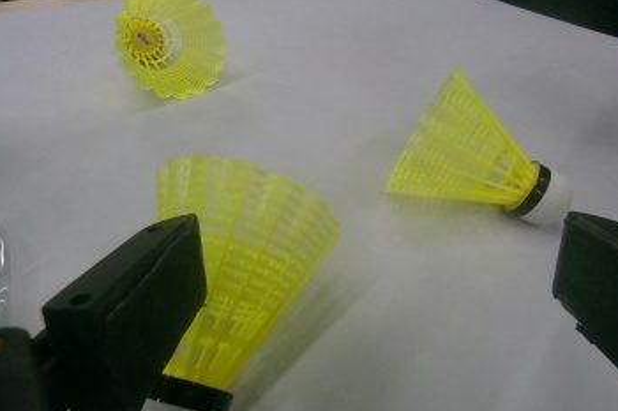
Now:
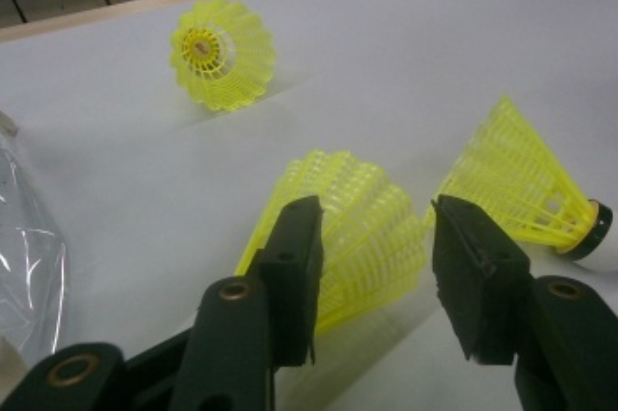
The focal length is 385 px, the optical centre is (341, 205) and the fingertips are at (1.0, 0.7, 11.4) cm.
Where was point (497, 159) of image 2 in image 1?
[455, 121]
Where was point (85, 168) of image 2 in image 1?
[24, 158]
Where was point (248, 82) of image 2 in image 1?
[197, 72]
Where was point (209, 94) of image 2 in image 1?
[156, 83]
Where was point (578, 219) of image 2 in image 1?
[524, 177]
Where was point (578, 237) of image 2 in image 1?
[524, 193]
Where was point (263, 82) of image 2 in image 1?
[214, 71]
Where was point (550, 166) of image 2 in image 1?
[499, 129]
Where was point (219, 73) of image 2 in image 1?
[165, 63]
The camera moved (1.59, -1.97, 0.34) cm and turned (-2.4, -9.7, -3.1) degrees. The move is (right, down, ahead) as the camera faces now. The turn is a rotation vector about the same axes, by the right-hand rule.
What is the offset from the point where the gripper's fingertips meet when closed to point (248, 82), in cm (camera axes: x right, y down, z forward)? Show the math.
In image 1: (197, 72)
Lens distortion: small
Without the rotation = (197, 72) rotated by (2.4, 9.7, 3.1) degrees = (273, 55)
Disparity in y = 55 - 82 = -27 px
Pixels from centre = 55 - 205 = -150 px
Depth = (focal length × move down - pixels from centre × move ahead) / disparity = (385 × (-1.97) - (-150) × 0.34) / (-27) = (-758.45 - (-51)) / (-27) = -707.45 / (-27) = 26.2 cm
Right of the camera = (x - centre x) × depth / focal length = (248 - 341) × 26.2 / 385 = -6.3 cm
Down from the camera = (y - centre y) × depth / focal length = (82 - 205) × 26.2 / 385 = -8.4 cm
Offset = (right, down, depth) - fingertips = (-6.3, -8.4, 26.2) - (1.0, 0.7, 11.4) = (-7.3, -9.1, 14.8) cm
Between the fingers? no
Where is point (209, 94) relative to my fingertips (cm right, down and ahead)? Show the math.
In image 1: (156, 83)
Lens distortion: small
Without the rotation = (156, 83) rotated by (2.4, 9.7, 3.1) degrees = (236, 65)
Disparity in y = 65 - 94 = -29 px
Pixels from centre = 65 - 205 = -140 px
Depth = (focal length × move down - pixels from centre × move ahead) / disparity = (385 × (-1.97) - (-140) × 0.34) / (-29) = (-758.45 - (-47.6)) / (-29) = -710.85 / (-29) = 24.5 cm
Right of the camera = (x - centre x) × depth / focal length = (209 - 341) × 24.5 / 385 = -8.4 cm
Down from the camera = (y - centre y) × depth / focal length = (94 - 205) × 24.5 / 385 = -7.1 cm
Offset = (right, down, depth) - fingertips = (-8.4, -7.1, 24.5) - (1.0, 0.7, 11.4) = (-9.4, -7.8, 13.1) cm
Between the fingers? no
